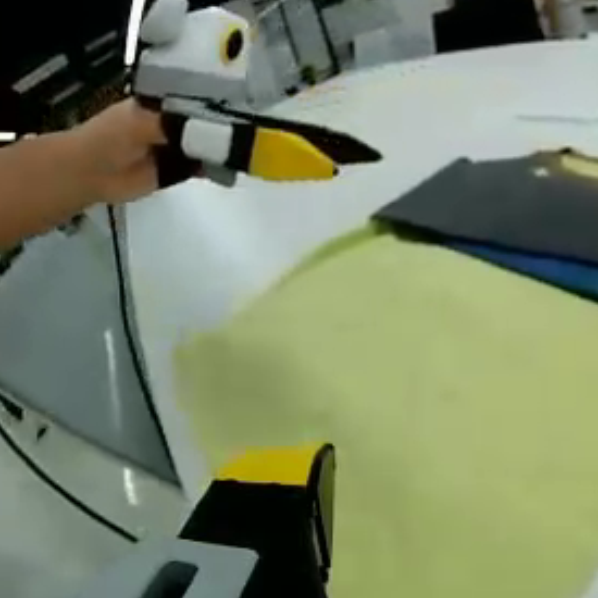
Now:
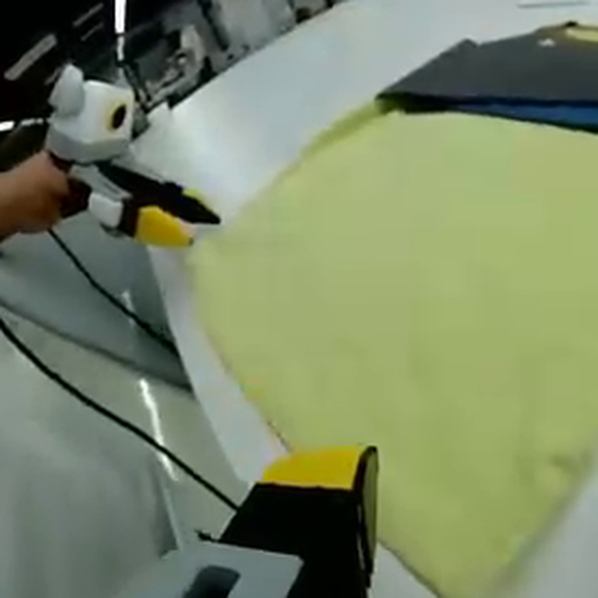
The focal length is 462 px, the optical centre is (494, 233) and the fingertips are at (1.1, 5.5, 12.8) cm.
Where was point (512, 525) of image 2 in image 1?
out of view
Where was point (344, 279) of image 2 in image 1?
[334, 423]
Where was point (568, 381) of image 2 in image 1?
[532, 561]
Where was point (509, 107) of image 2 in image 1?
[498, 253]
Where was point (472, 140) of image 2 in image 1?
[460, 286]
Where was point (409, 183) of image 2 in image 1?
[399, 330]
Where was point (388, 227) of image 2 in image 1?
[376, 376]
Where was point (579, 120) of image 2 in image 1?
[564, 280]
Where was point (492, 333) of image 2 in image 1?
[467, 506]
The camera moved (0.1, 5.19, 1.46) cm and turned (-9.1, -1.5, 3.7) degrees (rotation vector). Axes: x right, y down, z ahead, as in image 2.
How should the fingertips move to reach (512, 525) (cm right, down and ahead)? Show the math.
Match in image 1: out of view, so can't triangulate
Estimated depth ≈ 11.8 cm
Right of the camera ≈ 0.6 cm
Down from the camera ≈ 8.7 cm
Offset = (right, down, depth) - fingertips = (0.6, 8.7, 11.8) - (1.1, 5.5, 12.8) = (-0.5, 3.2, -1.0) cm
Between the fingers? no
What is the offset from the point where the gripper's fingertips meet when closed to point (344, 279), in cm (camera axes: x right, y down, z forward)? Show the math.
Match in image 1: (334, 423)
Lens distortion: too large to triangulate
Estimated depth ≈ 23.8 cm
Right of the camera ≈ -8.0 cm
Down from the camera ≈ 2.5 cm
Offset = (right, down, depth) - fingertips = (-8.0, 2.5, 23.8) - (1.1, 5.5, 12.8) = (-9.1, -3.0, 11.0) cm
Between the fingers? no
